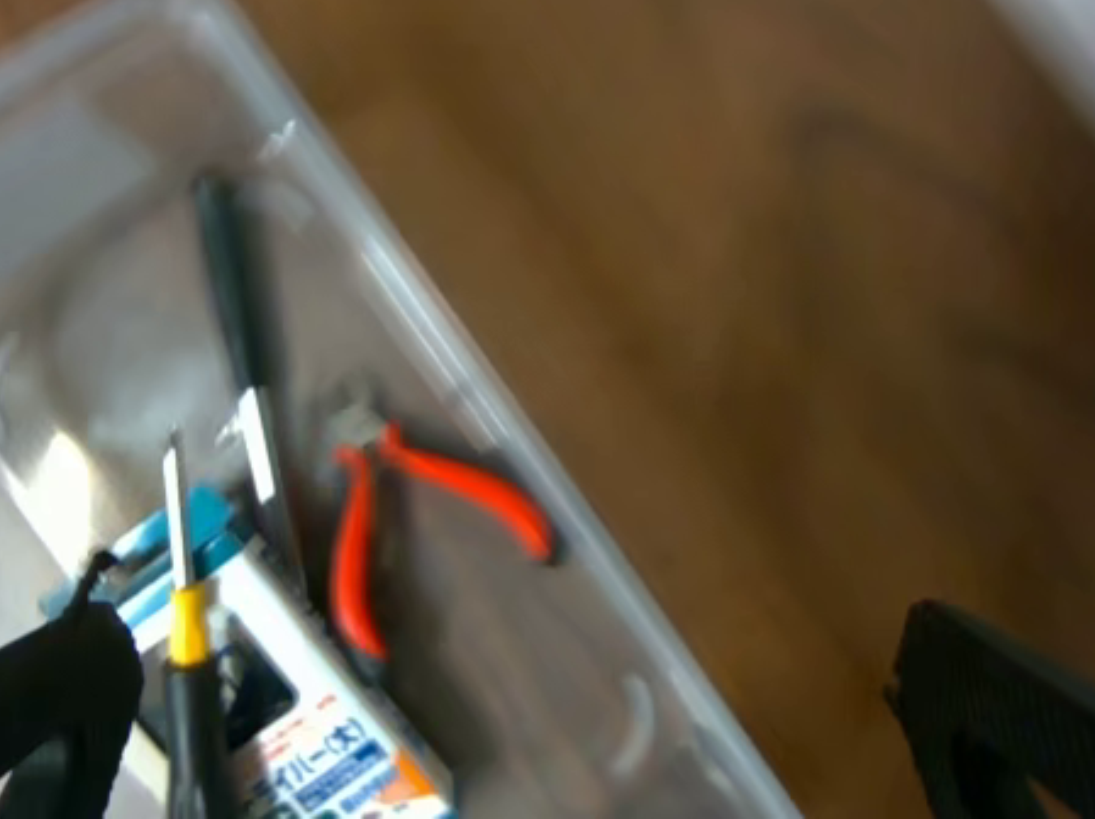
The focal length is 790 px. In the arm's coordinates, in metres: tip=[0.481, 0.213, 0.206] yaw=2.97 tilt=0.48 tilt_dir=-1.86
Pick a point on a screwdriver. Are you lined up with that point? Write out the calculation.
Screwdriver: at (193, 708)
Going straight down, the gripper lands at: (479, 498)
Offset right in the picture ≈ -0.091 m
Offset up in the picture ≈ -0.062 m
Picture right, in the arm's axes = (cos(yaw), sin(yaw)) = (cos(2.97), sin(2.97)) = (-0.985, 0.171)
Picture up, in the arm's axes = (-sin(yaw), cos(yaw)) = (-0.171, -0.985)
Move = offset right × picture right + offset up × picture up = -0.091 × (-0.985, 0.171) + (-0.062) × (-0.171, -0.985) = (0.100, 0.046) m
New position = tip + move = (0.481, 0.213) + (0.100, 0.046) = (0.581, 0.259) m
Length of the move = √(0.100² + 0.046²) = 0.110 m
Lined up (within 0.02 m)? 0.110 ≥ 0.02, so no
